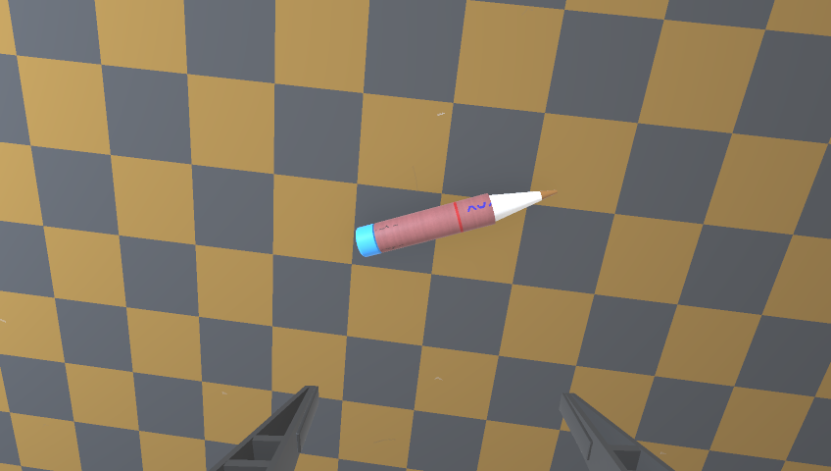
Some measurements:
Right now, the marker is 10.0 cm from the gripper tips.
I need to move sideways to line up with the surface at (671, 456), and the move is 16.8 cm to the right.
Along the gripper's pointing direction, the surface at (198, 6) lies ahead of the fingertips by 12.2 cm.
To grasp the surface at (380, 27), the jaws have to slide left.
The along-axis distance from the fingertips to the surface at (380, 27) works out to 11.6 cm.
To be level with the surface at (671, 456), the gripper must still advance 9.7 cm.
